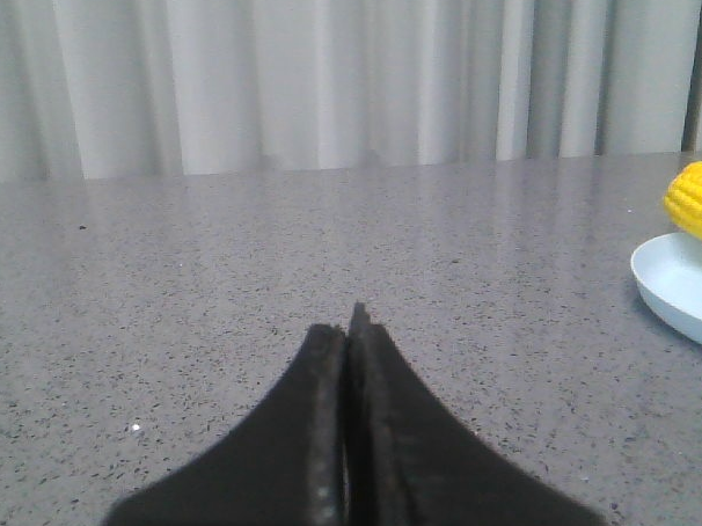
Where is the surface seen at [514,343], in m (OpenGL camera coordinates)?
(0.090, -0.044, -0.315)

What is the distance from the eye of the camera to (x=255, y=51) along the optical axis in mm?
695

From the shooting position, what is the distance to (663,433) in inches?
9.58

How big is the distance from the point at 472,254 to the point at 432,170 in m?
0.29

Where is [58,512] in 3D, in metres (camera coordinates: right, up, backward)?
(-0.109, -0.093, -0.218)

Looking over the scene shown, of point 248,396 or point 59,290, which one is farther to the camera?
point 59,290

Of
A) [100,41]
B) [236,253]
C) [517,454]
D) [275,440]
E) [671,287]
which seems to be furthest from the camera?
[100,41]

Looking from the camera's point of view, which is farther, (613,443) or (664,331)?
(664,331)

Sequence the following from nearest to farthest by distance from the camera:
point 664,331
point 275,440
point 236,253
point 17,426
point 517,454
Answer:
point 275,440 < point 517,454 < point 17,426 < point 664,331 < point 236,253

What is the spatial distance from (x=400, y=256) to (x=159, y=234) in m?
0.23

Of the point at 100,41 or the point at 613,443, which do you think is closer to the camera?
the point at 613,443

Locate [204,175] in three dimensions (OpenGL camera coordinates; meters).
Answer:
(-0.192, 0.115, -0.740)

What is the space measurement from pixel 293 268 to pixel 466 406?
199 millimetres

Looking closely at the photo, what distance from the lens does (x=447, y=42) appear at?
2.264 ft

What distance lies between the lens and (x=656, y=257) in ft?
1.26

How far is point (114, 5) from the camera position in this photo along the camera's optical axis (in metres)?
0.66

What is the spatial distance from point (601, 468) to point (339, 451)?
0.617 ft

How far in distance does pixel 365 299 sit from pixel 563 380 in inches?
5.35

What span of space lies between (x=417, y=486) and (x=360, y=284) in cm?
33.2

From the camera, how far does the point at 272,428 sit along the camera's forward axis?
77mm

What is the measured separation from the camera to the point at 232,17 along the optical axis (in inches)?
26.39

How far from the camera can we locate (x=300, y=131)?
0.73m

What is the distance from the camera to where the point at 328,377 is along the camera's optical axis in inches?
3.69
